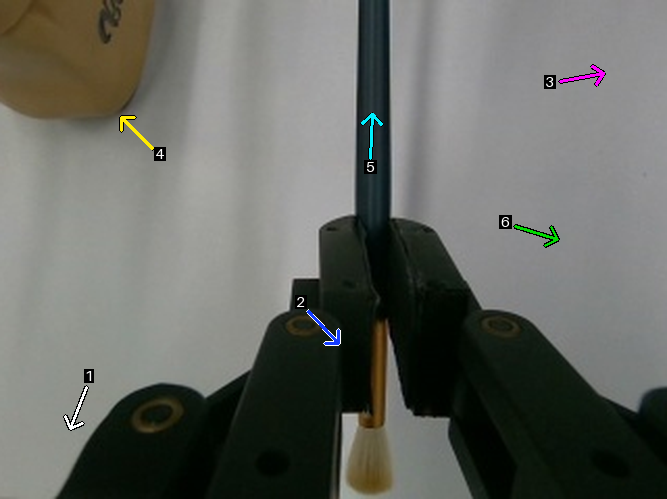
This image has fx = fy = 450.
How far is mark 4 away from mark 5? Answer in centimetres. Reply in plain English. It's about 13.0 cm.
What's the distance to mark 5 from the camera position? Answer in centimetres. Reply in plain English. Roughly 9.0 cm from the viewpoint.
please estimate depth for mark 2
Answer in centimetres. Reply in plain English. The depth is 6.6 cm.
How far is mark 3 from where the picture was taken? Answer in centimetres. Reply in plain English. 16.6 cm from the camera.
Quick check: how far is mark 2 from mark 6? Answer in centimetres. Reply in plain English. Around 13.3 cm.
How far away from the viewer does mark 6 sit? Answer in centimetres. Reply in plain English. 16.9 cm or so.
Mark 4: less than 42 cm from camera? Yes.
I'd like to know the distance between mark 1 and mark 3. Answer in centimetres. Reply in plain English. Just about 25.1 cm.
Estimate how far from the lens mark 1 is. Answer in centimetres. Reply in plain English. I'd estimate 18.3 cm.
